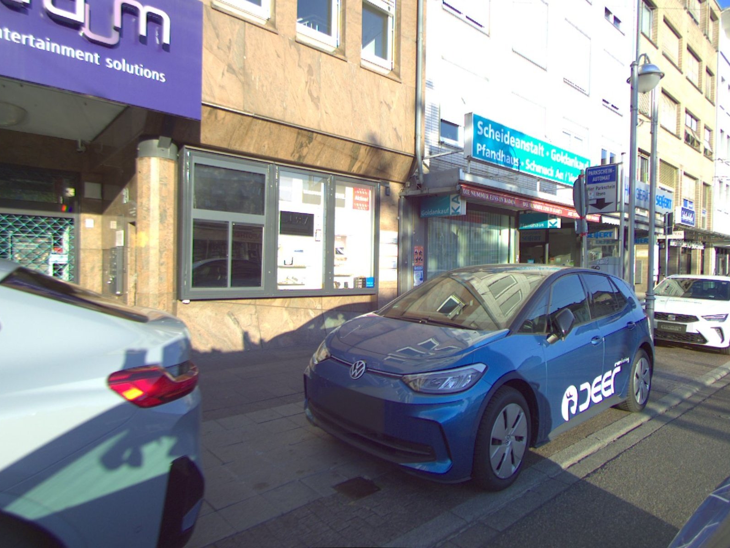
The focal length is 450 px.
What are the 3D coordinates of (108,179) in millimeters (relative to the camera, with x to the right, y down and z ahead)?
(-5309, -1883, 9307)

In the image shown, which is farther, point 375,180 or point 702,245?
point 702,245

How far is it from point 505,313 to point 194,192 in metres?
5.07

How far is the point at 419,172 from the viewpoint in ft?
29.8

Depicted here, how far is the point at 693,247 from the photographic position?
25.2m

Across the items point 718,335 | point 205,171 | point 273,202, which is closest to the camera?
point 205,171

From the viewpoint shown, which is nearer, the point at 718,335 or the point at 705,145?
the point at 718,335

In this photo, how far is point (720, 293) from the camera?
9143 mm

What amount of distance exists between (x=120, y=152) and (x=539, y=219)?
9.93 m

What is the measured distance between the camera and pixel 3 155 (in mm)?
8249

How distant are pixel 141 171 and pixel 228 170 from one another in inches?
49.9

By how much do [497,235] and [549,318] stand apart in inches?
354

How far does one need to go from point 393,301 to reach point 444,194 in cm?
536

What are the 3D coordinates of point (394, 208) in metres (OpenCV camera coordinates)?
(0.61, -1.32, 9.45)

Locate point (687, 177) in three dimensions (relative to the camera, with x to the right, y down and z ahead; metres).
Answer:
(16.41, -4.73, 23.17)

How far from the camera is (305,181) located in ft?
27.0

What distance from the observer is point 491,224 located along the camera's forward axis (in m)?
12.8

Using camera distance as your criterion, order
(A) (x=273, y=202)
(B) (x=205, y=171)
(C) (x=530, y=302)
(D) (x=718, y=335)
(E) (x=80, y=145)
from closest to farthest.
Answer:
(C) (x=530, y=302) < (B) (x=205, y=171) < (A) (x=273, y=202) < (D) (x=718, y=335) < (E) (x=80, y=145)

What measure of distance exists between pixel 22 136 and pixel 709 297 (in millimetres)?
13557

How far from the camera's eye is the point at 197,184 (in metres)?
6.77

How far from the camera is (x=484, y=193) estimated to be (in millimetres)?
9284

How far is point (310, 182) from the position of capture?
8.30 m

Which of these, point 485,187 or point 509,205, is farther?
point 509,205
